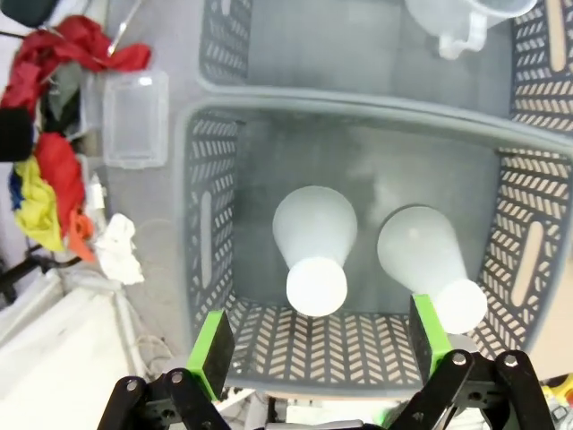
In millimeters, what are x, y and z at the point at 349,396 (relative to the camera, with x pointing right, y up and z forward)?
(50, -147, 241)

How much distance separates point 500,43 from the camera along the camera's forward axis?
261mm

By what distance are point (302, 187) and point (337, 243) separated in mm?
94

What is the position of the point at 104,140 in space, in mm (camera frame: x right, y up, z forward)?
(-789, 342, 1207)

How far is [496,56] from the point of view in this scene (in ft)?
0.873

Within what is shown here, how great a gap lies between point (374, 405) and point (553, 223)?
51.8cm

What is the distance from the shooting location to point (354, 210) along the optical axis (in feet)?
1.063

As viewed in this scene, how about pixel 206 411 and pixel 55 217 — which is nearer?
pixel 206 411

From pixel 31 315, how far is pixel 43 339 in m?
0.238

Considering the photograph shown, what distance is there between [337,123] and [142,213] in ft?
3.948

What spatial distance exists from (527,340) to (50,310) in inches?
66.76

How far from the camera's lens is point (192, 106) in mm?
194

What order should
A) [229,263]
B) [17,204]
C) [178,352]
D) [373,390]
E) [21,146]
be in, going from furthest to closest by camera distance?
[178,352], [17,204], [21,146], [229,263], [373,390]

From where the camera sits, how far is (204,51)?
0.191m

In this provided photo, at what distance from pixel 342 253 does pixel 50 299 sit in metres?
1.703

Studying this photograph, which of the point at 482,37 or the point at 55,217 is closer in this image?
the point at 482,37

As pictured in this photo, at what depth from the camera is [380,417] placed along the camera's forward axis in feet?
1.832

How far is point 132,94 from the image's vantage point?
1146 mm

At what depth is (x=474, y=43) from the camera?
0.190 m

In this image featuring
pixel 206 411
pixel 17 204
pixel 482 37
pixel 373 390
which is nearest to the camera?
pixel 206 411

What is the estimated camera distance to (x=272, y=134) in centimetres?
31.0

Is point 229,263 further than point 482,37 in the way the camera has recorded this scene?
Yes

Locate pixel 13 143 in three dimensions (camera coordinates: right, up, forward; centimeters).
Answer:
(-99.5, 27.6, 84.6)
